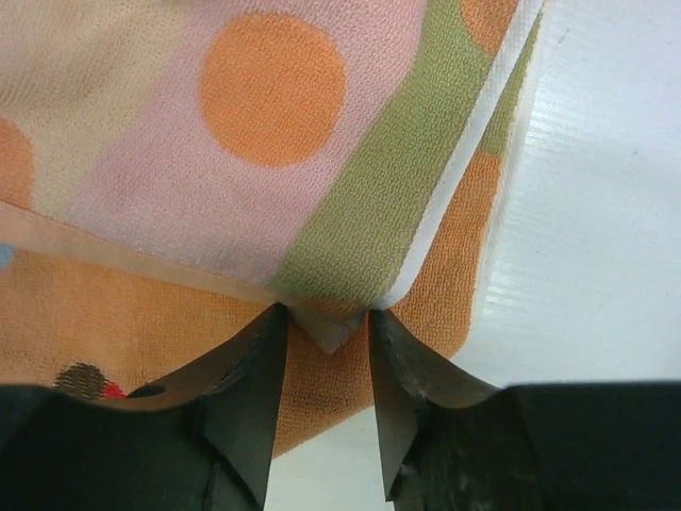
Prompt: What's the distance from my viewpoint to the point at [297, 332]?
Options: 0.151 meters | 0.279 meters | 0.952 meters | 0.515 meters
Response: 0.151 meters

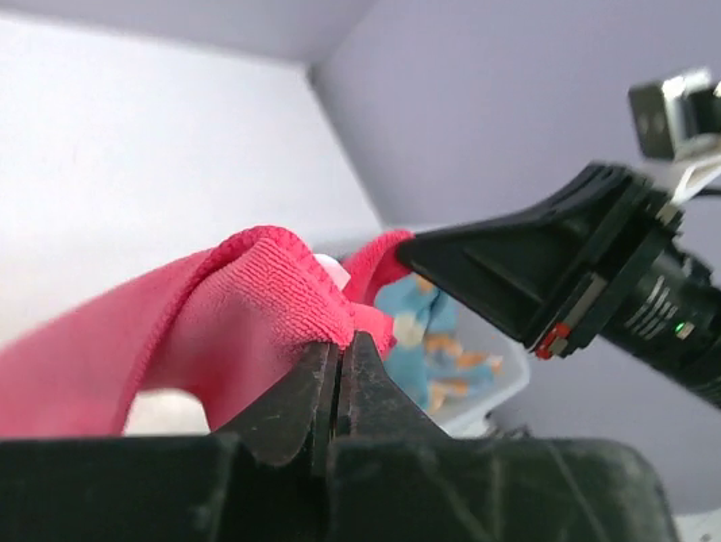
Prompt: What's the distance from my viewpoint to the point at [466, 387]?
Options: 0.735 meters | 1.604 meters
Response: 0.735 meters

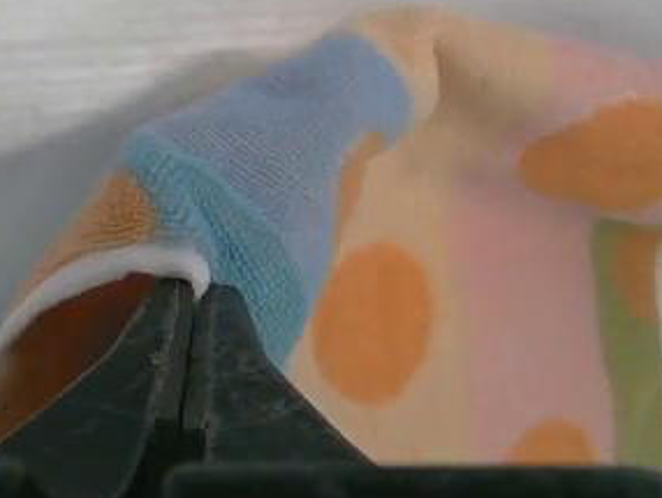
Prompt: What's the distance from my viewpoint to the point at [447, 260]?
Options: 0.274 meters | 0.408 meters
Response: 0.274 meters

